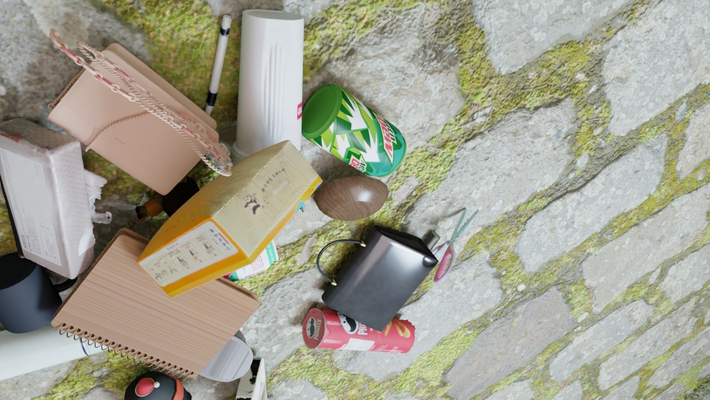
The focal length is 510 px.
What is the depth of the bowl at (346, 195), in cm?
78.8
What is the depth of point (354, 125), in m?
0.679
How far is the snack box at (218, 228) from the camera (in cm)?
59.0
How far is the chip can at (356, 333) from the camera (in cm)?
98.5
